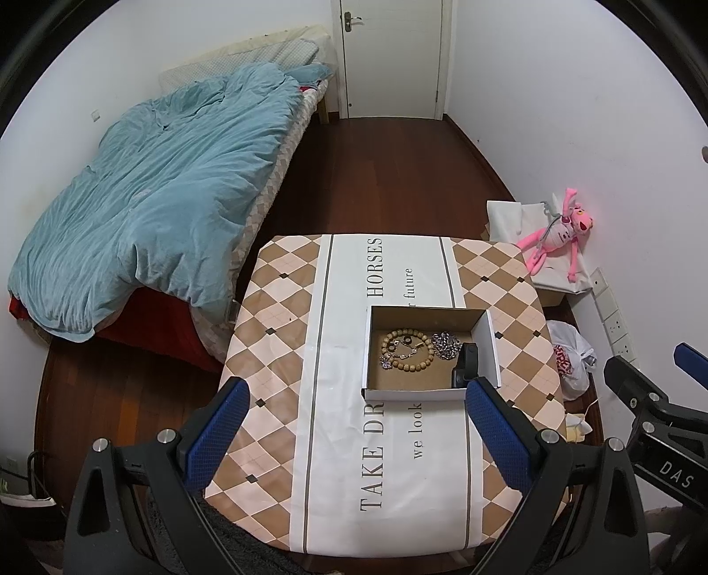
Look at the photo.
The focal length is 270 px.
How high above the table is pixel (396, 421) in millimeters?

0

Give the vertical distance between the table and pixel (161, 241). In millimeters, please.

138

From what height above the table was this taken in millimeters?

391

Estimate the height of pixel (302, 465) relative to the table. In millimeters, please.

0

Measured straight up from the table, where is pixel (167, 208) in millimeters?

158

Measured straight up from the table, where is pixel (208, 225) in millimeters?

110

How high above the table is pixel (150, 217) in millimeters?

166

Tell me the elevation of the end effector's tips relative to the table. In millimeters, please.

263

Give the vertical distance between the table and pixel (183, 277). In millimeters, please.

79

